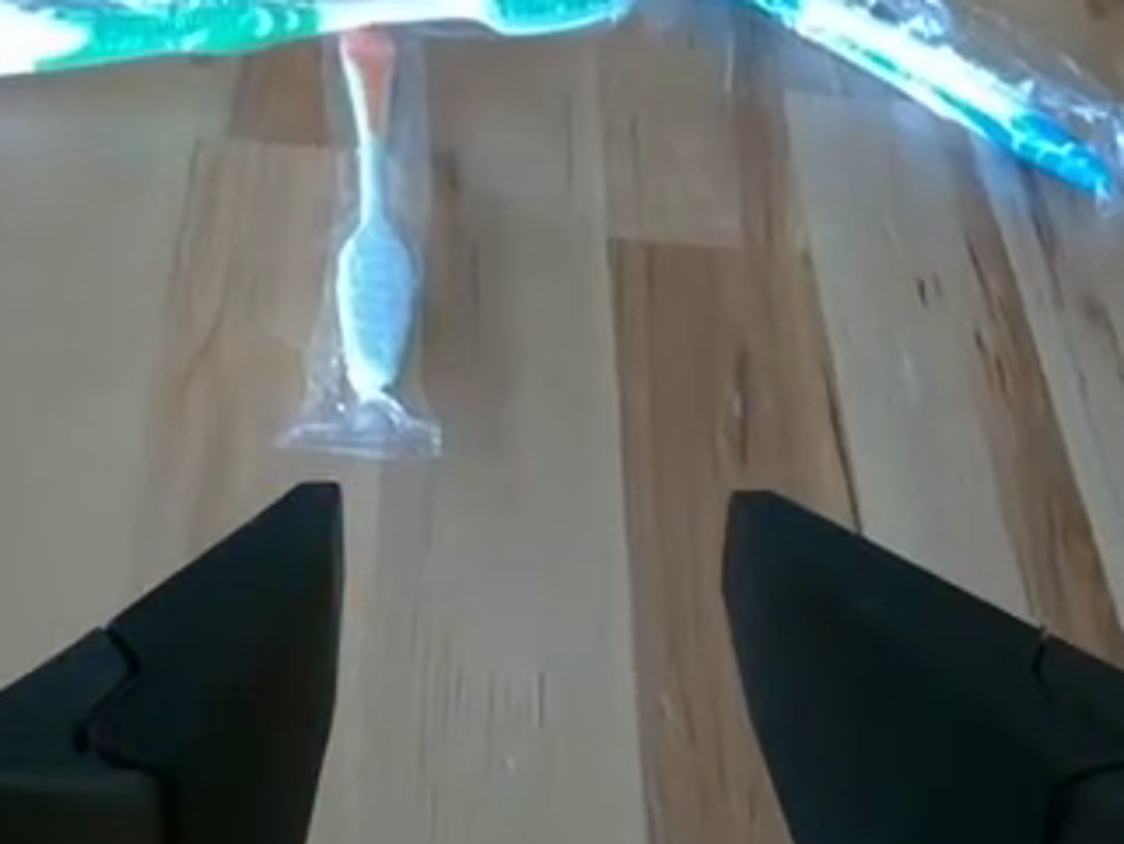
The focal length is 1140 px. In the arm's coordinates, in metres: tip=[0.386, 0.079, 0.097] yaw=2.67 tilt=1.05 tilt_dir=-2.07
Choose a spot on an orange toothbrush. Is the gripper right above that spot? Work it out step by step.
Orange toothbrush: at (369, 246)
Where the gripper would land: (467, 837)
Error right in the picture ≈ -0.019 m
Error up in the picture ≈ 0.099 m
Picture right, in the arm's axes = (cos(yaw), sin(yaw)) = (cos(2.67), sin(2.67)) = (-0.891, 0.454)
Picture up, in the arm's axes = (-sin(yaw), cos(yaw)) = (-0.454, -0.891)
Move = error right * picture right + error up * picture up = -0.019 * (-0.891, 0.454) + 0.099 * (-0.454, -0.891) = (-0.028, -0.097) m
Target = tip + move = (0.386, 0.079) + (-0.028, -0.097) = (0.358, -0.018) m
Length of the move = sqrt((-0.028)^2 + (-0.097)^2) = 0.101 m
Lined up (within 0.02 m)? 0.101 >= 0.02, so no
